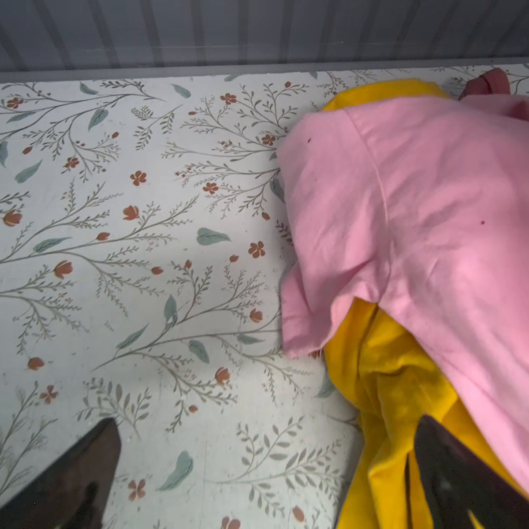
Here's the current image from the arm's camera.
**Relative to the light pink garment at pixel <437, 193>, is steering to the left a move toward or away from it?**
away from

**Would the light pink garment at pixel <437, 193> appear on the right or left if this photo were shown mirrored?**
left

